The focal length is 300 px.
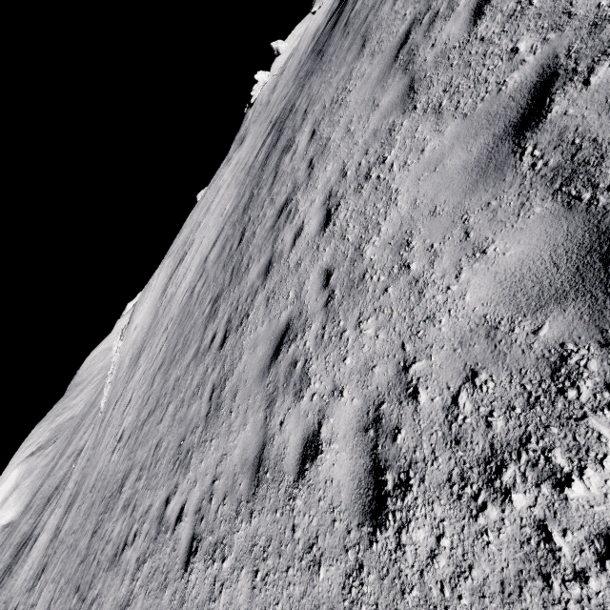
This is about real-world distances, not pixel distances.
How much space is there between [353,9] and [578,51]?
1149 cm

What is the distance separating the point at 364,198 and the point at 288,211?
3.17 meters

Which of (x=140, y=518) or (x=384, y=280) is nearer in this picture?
(x=384, y=280)

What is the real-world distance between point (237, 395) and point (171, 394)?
582 cm

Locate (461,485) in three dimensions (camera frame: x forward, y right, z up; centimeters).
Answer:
(202, 104, -119)

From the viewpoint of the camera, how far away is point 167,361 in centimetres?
1334

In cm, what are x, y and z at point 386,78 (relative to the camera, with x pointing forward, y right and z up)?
(549, 147, 408)

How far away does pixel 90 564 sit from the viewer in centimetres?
1062

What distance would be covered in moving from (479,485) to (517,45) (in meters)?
4.09

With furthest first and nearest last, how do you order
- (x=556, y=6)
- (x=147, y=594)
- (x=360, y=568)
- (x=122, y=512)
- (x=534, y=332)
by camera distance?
1. (x=122, y=512)
2. (x=147, y=594)
3. (x=556, y=6)
4. (x=360, y=568)
5. (x=534, y=332)

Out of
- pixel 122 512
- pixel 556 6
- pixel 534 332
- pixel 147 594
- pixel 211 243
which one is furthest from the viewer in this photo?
pixel 211 243

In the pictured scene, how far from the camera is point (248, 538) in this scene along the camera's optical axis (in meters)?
3.71

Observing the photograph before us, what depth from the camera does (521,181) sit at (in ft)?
8.14

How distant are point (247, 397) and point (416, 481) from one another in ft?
11.5

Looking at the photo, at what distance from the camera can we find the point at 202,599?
159 inches

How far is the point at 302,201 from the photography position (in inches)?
265

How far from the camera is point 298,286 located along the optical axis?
5238mm

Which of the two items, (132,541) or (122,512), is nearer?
(132,541)

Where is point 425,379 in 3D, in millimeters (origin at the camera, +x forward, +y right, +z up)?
(2535, 1002, -622)

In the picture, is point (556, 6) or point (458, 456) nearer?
point (458, 456)

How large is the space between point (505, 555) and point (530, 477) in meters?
0.45

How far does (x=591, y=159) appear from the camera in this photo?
210cm

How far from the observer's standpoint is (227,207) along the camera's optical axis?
56.2 feet
